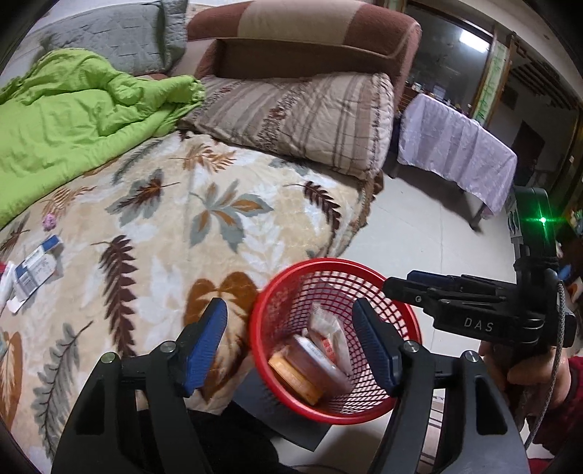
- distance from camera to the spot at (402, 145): 55.1 inches
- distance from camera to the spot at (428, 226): 49.3 inches
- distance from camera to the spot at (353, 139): 17.0 inches
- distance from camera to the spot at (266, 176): 17.0 inches
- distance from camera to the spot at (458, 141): 46.2 inches
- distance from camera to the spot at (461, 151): 47.0 inches
